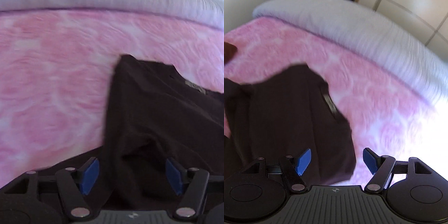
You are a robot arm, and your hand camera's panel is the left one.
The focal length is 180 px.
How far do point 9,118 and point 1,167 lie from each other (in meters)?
0.080

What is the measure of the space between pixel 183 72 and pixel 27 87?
32.2cm

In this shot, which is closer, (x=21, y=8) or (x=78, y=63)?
(x=78, y=63)

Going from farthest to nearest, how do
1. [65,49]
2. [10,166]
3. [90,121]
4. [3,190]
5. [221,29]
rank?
[221,29] → [65,49] → [90,121] → [10,166] → [3,190]

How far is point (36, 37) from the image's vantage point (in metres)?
0.371

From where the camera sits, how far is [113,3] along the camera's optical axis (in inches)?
18.08

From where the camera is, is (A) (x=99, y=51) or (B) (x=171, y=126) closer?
(B) (x=171, y=126)

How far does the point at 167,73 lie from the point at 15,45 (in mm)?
336

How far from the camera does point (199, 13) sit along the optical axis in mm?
493

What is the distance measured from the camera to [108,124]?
263mm

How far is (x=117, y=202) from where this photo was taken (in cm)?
20.5

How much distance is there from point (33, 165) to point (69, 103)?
115 mm

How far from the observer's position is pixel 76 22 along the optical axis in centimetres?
41.8

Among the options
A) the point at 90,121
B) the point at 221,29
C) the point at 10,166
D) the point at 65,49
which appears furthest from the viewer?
the point at 221,29

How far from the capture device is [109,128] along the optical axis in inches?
10.09

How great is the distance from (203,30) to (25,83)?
0.538 metres

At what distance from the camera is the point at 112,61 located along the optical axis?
1.168 feet

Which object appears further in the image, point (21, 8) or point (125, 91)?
point (21, 8)

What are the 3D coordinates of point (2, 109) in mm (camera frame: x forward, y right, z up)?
(266, -186, 7)

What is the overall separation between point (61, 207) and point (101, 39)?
0.383m

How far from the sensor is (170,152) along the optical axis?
0.747ft

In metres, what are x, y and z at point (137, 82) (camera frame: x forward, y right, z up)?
(0.298, 0.042, 0.049)

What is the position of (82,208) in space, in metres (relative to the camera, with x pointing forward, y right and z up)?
(0.063, -0.012, -0.037)
